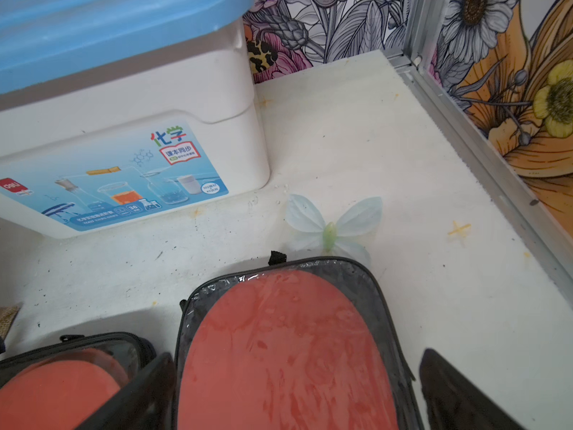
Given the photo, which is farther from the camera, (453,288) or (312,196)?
(312,196)

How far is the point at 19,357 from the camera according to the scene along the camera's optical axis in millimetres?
200

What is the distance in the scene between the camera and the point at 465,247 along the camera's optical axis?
214 mm

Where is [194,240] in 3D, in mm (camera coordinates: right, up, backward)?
(-99, -26, -263)

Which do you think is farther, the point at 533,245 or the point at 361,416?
the point at 533,245

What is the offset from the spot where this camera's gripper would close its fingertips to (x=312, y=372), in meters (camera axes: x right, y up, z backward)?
(0.014, -0.047, -0.067)

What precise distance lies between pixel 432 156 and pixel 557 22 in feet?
0.519

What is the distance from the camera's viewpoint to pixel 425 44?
15.88 inches

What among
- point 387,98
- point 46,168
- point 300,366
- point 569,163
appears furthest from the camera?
point 387,98

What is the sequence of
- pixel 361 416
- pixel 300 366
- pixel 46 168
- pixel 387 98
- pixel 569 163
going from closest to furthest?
pixel 361 416 → pixel 300 366 → pixel 46 168 → pixel 569 163 → pixel 387 98

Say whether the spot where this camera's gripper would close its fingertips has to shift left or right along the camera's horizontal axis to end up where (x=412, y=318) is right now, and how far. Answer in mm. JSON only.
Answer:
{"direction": "right", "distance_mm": 101}

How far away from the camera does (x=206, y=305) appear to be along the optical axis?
19.8 centimetres

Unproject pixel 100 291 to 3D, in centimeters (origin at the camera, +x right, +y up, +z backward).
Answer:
(-19.1, -7.4, -25.1)

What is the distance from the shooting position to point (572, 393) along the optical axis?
153mm

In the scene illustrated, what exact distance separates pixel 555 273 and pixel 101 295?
426mm

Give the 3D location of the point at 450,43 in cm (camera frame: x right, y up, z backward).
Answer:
(25.3, 24.6, -37.2)

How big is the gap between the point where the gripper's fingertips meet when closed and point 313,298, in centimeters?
9.7

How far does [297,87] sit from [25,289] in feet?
1.356

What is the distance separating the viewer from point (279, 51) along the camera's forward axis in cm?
40.7

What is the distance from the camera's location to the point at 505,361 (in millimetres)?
168

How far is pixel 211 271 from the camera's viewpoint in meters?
0.241

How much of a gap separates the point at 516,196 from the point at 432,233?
0.129 meters

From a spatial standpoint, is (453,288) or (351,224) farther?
(351,224)

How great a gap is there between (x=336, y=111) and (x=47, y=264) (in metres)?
0.392

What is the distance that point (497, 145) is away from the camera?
32.4 cm

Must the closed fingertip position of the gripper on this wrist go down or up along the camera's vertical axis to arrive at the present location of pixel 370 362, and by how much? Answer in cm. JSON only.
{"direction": "down", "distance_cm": 3.9}

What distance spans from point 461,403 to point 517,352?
164 millimetres
